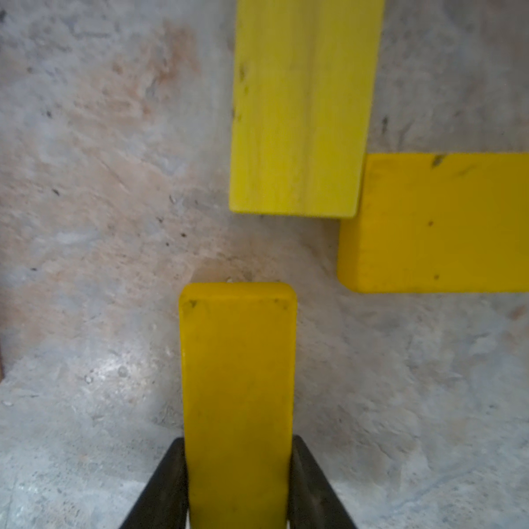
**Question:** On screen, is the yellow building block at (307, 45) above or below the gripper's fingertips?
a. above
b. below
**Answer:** a

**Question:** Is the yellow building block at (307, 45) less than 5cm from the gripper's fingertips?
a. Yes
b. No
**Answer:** b

